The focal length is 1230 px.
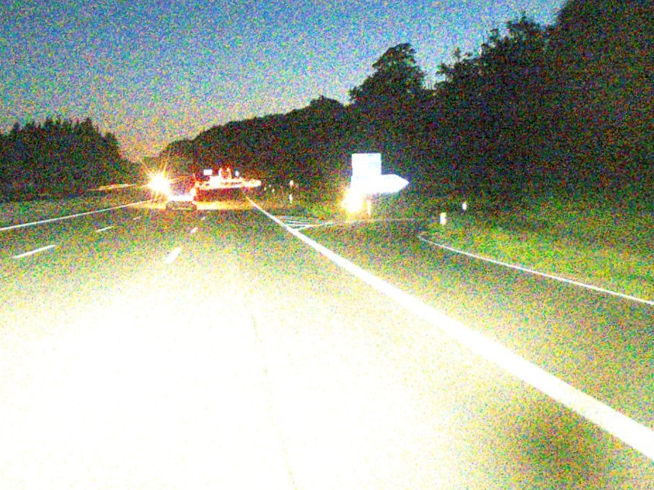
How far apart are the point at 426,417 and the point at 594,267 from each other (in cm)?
1566

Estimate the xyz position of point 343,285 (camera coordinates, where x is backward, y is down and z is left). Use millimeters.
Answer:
(-20763, 647, -272)

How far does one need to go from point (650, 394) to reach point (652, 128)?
2901 cm

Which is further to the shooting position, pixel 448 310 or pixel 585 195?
pixel 585 195

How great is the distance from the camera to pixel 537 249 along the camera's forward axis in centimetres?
2810

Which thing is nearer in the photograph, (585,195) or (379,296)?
(379,296)

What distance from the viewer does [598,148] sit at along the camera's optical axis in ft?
142

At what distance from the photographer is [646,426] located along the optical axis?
27.6ft

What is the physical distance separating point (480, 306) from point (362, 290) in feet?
9.37

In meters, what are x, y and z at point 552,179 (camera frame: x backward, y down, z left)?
(-48.78, -2.46, -8.80)

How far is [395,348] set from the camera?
40.6 feet

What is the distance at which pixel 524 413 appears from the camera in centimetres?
888

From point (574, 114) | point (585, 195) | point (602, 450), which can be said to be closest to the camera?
point (602, 450)

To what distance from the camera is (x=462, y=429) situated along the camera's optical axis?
8.30m

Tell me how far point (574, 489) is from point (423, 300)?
11.5 meters

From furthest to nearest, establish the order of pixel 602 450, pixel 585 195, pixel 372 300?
pixel 585 195 > pixel 372 300 > pixel 602 450

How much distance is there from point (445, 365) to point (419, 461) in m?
4.16

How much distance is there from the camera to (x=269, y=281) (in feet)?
69.0

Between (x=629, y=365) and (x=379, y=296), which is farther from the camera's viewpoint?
(x=379, y=296)

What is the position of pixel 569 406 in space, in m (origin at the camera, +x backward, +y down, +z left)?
(-9.22, 1.12, -1.77)

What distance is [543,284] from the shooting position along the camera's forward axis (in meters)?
21.7

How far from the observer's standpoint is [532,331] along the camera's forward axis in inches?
558

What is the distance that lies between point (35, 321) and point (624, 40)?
3754cm
